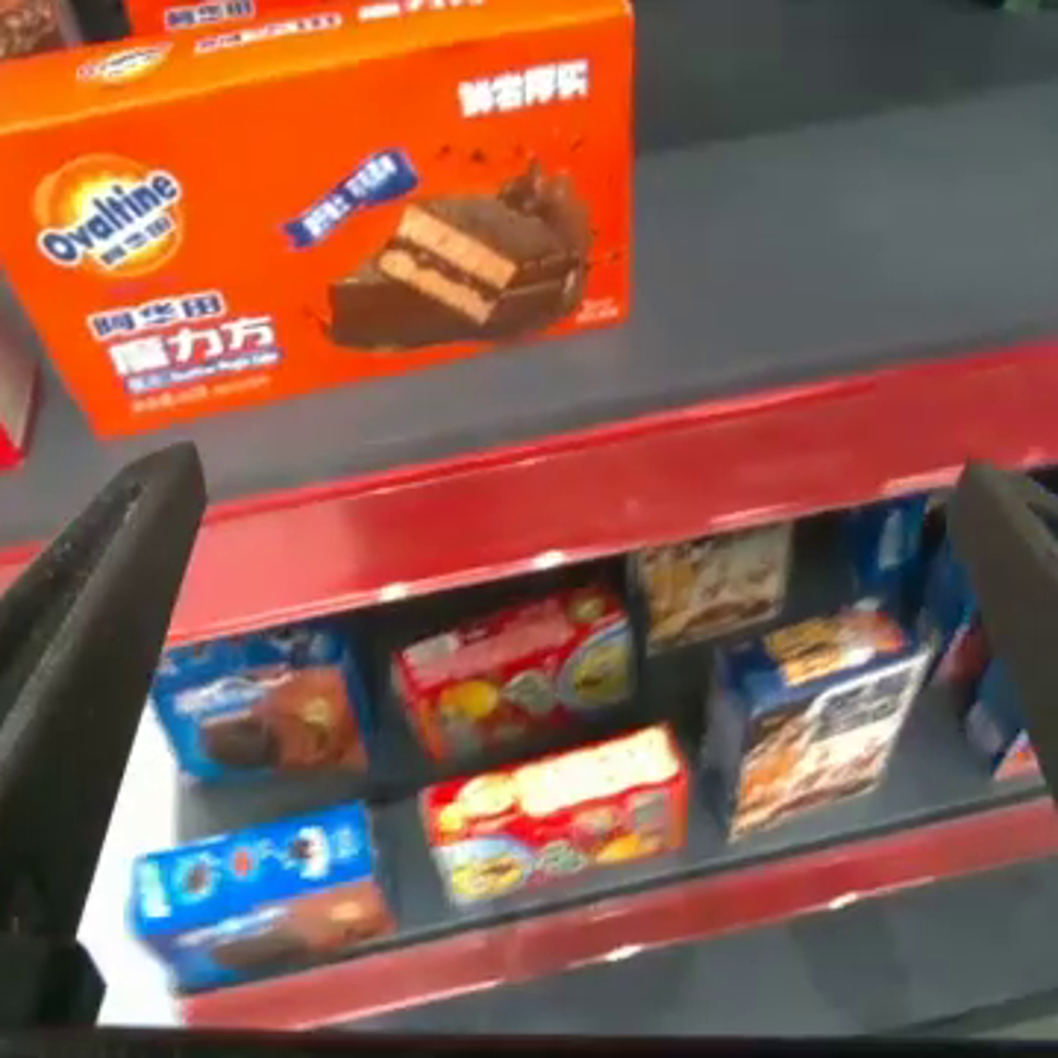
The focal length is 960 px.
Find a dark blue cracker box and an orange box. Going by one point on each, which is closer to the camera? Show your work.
Dark blue cracker box: pixel (254, 897), depth ≈ 49.4 cm
Orange box: pixel (301, 204), depth ≈ 24.5 cm
Compare the depths: 24.5 < 49.4
Closer: orange box
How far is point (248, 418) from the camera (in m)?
0.282
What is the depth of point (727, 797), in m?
0.548
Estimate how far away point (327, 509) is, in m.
0.267
